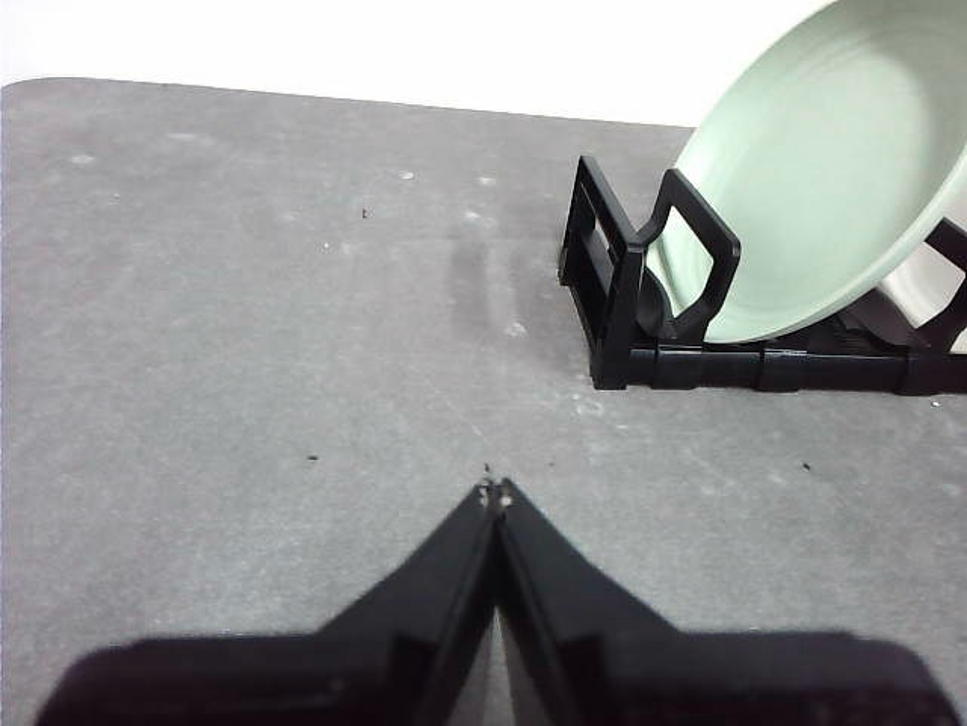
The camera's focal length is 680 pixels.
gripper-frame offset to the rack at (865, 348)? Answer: The TCP reaches the rack at (865, 348) after a tool-frame translation of 0.200 metres to the right, 0.051 metres down and 0.236 metres forward.
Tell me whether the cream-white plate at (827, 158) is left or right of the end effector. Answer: Right!
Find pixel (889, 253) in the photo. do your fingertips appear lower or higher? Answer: In the photo, the fingertips appear lower than pixel (889, 253).
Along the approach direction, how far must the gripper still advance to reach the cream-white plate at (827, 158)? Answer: Something like 0.253 metres.
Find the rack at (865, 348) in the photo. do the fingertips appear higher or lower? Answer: In the photo, the fingertips appear lower than the rack at (865, 348).
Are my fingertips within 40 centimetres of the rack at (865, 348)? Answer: yes
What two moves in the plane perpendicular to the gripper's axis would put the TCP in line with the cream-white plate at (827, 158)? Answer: Shift 0.170 metres to the right and 0.047 metres up.
